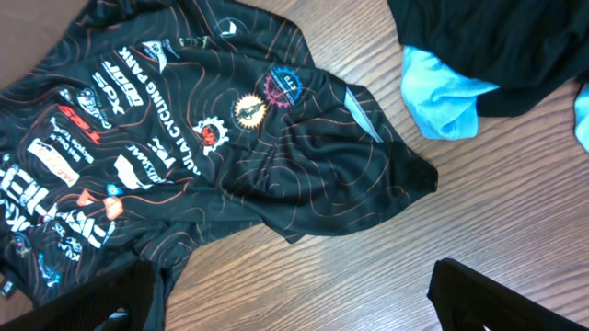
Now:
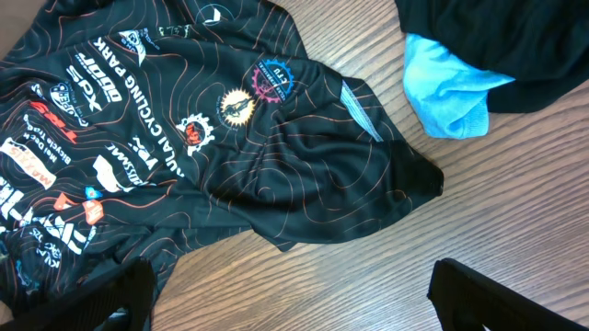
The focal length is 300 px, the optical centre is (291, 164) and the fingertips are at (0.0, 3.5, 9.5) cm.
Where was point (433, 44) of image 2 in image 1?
[428, 55]
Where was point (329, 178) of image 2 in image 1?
[333, 176]
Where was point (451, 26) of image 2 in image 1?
[443, 39]
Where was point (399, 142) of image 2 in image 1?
[398, 143]
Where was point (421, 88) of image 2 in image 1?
[417, 94]
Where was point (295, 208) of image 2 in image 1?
[303, 203]
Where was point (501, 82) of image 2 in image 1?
[487, 89]
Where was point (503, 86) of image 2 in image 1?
[489, 93]
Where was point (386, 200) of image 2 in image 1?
[385, 195]
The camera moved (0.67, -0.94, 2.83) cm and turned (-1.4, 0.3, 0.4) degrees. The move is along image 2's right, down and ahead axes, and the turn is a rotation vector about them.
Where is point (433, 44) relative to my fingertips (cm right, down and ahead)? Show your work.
Match in image 1: (428, 55)
Lens distortion: small
Corrected for the turn = (428, 55) rotated by (1.4, -0.3, -0.4) degrees = (427, 46)
Shift in x = 427 - 433 = -6 px, too small to triangulate
Estimated depth ≈ 24.1 cm
Right of the camera = (x - centre x) * depth / focal length = (433 - 291) * 24.1 / 300 = 11.4 cm
Down from the camera = (y - centre y) * depth / focal length = (44 - 164) * 24.1 / 300 = -9.6 cm
Offset = (right, down, depth) - fingertips = (11.4, -9.6, 24.1) - (0.0, 3.5, 9.5) = (11.4, -13.1, 14.6) cm
Between the fingers? no
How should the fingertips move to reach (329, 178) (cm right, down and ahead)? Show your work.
Match in image 1: (333, 176)
Lens distortion: small
Corrected for the turn = (333, 176) rotated by (1.4, -0.3, -0.4) degrees = (331, 168)
Shift in y = 168 - 178 = -10 px
Pixels from centre = 168 - 164 = 4 px
Depth = (focal length * move down - pixels from centre * move ahead) / shift = (300 * (-0.94) - 4 * 2.83) / (-10) = (-282 - 11.32) / (-10) = -293.32 / (-10) = 29.3 cm
Right of the camera = (x - centre x) * depth / focal length = (329 - 291) * 29.3 / 300 = 3.7 cm
Down from the camera = (y - centre y) * depth / focal length = (178 - 164) * 29.3 / 300 = 1.4 cm
Offset = (right, down, depth) - fingertips = (3.7, 1.4, 29.3) - (0.0, 3.5, 9.5) = (3.7, -2.1, 19.8) cm
Between the fingers? no
